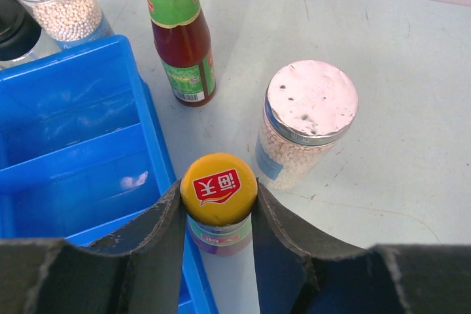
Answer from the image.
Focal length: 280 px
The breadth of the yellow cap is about three centimetres.
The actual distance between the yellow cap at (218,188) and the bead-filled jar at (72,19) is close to twenty-four centimetres.
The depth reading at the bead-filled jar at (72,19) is twenty-six centimetres.
